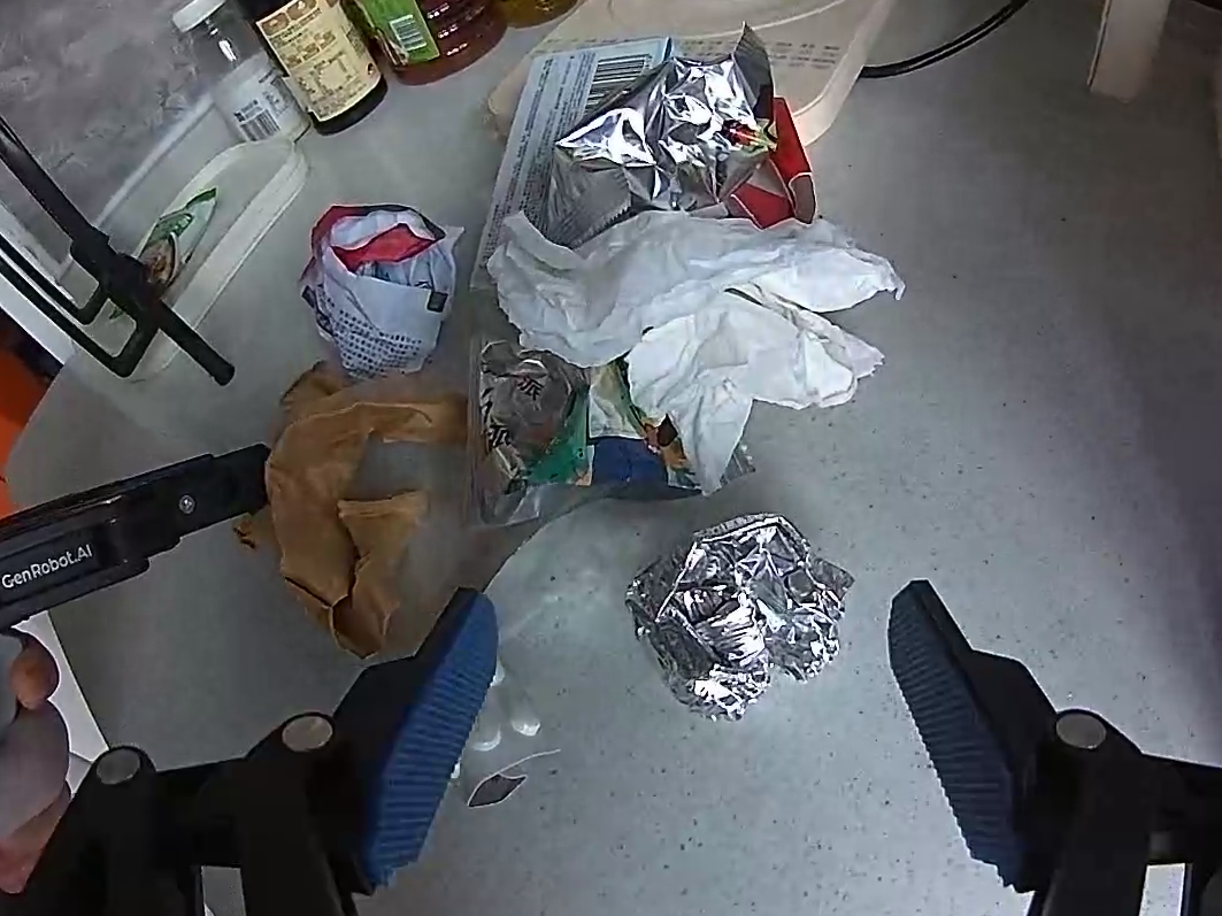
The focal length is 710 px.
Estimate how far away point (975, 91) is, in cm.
27.8
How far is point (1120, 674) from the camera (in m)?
0.150
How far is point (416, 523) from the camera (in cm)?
22.3
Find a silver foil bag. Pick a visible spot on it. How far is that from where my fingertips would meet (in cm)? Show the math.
Where the fingertips would meet: pixel (695, 602), depth ≈ 12.9 cm
Silver foil bag: pixel (737, 607), depth ≈ 14.9 cm
Ahead = object depth - fingertip depth = 14.9 - 12.9 = 2.0 cm
Right of the fingertips ≈ 0.9 cm
Down from the fingertips ≈ 0.7 cm
Distance = √(ahead² + right² + down²) = √(2.0² + 0.9² + 0.7²) = 2.3 cm
